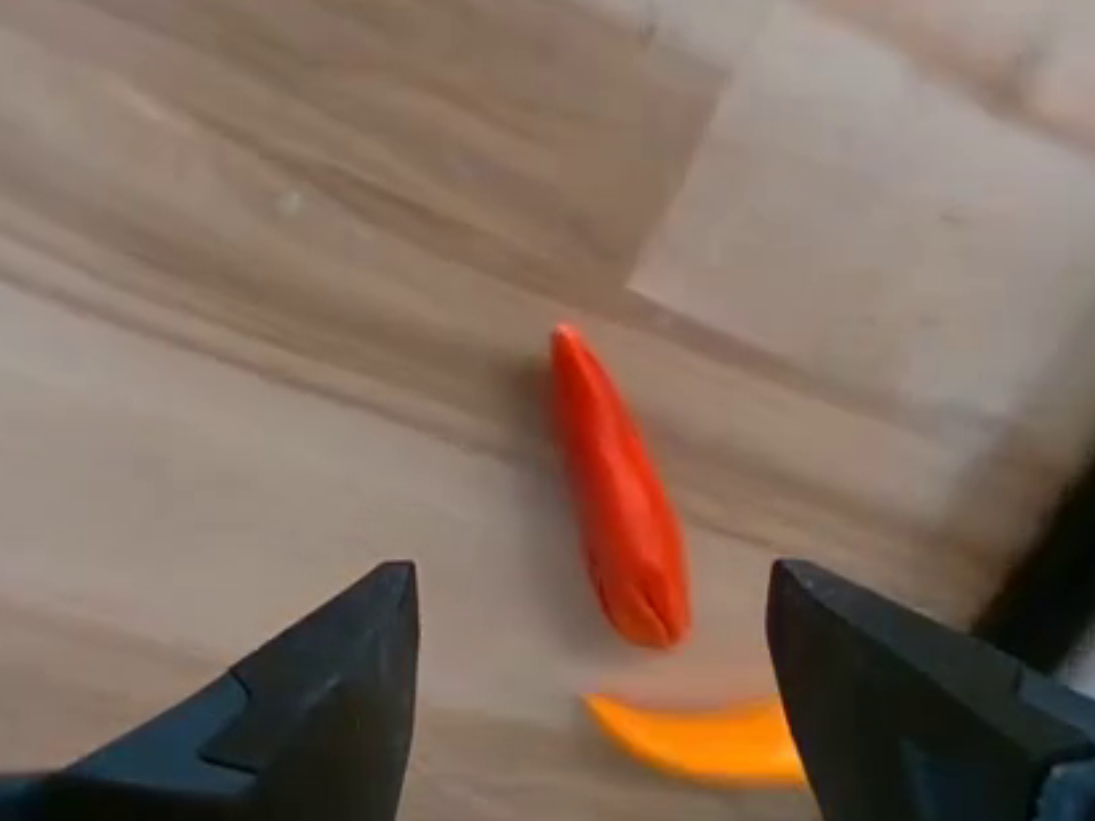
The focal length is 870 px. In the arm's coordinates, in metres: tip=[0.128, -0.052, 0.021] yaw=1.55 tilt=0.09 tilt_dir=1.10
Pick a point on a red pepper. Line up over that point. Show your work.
Red pepper: at (614, 523)
Spot straight below the gripper: (580, 481)
Gap right in the picture ≈ 0.006 m
Gap up in the picture ≈ -0.008 m
Picture right, in the arm's axes = (cos(yaw), sin(yaw)) = (cos(1.55), sin(1.55)) = (0.021, 1.000)
Picture up, in the arm's axes = (-sin(yaw), cos(yaw)) = (-1.000, 0.021)
Move = gap right · picture right + gap up · picture up = 0.006 · (0.021, 1.000) + (-0.008) · (-1.000, 0.021) = (0.008, 0.006) m
Target = tip + move = (0.128, -0.052) + (0.008, 0.006) = (0.136, -0.046) m
Length of the move = √(0.008² + 0.006²) = 0.010 m
Lined up to begin with (within 0.02 m)? 0.010 < 0.02, so yes
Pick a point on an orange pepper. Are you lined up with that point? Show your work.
Orange pepper: at (699, 742)
Spot straight below the gripper: (580, 481)
Gap right in the picture ≈ 0.024 m
Gap up in the picture ≈ -0.055 m
Picture right, in the arm's axes = (cos(yaw), sin(yaw)) = (cos(1.55), sin(1.55)) = (0.021, 1.000)
Picture up, in the arm's axes = (-sin(yaw), cos(yaw)) = (-1.000, 0.021)
Move = gap right · picture right + gap up · picture up = 0.024 · (0.021, 1.000) + (-0.055) · (-1.000, 0.021) = (0.056, 0.023) m
Target = tip + move = (0.128, -0.052) + (0.056, 0.023) = (0.184, -0.029) m
Length of the move = √(0.056² + 0.023²) = 0.061 m
Lined up (within 0.02 m)? 0.061 ≥ 0.02, so no
